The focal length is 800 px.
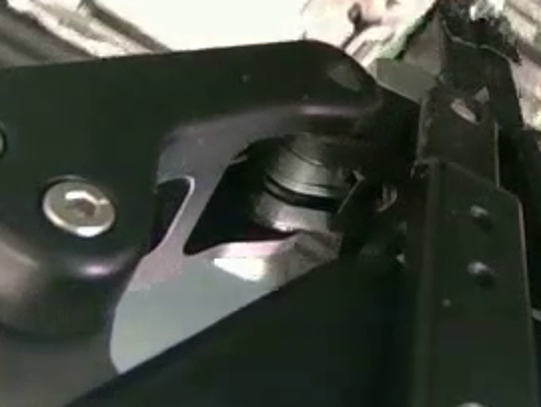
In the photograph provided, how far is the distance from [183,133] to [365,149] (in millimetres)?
34

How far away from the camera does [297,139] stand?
0.109m

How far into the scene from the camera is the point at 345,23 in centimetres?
17.1

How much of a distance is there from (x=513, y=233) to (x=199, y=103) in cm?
3.9

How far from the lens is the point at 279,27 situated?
0.176 metres

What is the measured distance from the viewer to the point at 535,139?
0.396 ft

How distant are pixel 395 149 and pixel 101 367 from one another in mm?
57

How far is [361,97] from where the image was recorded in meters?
0.110

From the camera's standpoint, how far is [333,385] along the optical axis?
7.3 centimetres

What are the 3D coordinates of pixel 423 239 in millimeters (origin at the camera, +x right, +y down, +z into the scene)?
(16, 4, 84)

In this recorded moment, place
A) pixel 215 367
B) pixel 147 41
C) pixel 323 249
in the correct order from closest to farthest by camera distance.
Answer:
pixel 215 367, pixel 323 249, pixel 147 41

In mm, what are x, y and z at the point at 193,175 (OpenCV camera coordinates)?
(-9, -3, 95)

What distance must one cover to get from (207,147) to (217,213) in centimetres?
1.7

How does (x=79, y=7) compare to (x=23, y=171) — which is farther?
(x=79, y=7)

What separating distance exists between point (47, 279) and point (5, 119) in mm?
18

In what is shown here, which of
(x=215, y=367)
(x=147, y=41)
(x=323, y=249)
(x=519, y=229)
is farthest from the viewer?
(x=147, y=41)

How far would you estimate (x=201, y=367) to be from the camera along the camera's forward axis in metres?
0.070

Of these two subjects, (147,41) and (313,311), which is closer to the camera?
(313,311)

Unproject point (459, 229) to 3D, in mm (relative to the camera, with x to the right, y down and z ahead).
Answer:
(21, 3, 86)

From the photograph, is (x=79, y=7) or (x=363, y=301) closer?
(x=363, y=301)

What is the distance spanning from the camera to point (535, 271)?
10.1 cm

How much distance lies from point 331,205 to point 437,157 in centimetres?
1.7

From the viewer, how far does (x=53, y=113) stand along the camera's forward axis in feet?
0.269
